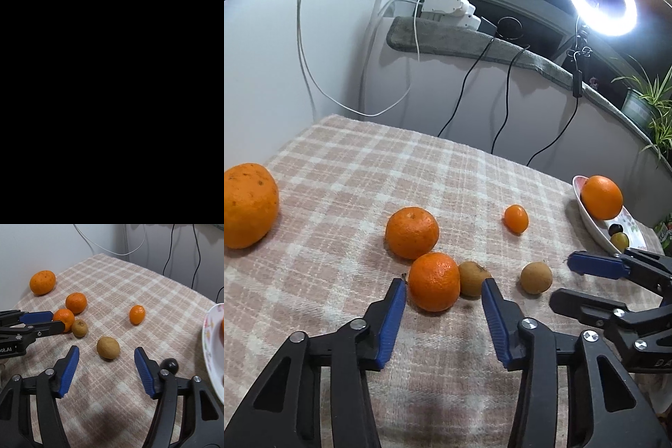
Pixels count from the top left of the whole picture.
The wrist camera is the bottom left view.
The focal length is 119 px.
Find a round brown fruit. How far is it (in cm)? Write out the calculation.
Position in the image: (108, 350)
Endpoints: (96, 348), (120, 348)
Size in the image = 120 − 96 = 24 px
Real size ≈ 2.9 cm
Distance from the camera = focal length × real size ÷ size in the image = 119 × 2.9 ÷ 24 = 14.4 cm
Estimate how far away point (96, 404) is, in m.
0.111
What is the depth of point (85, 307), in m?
0.209
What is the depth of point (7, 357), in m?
0.079
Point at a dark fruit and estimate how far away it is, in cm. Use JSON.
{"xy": [170, 364], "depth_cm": 11.0}
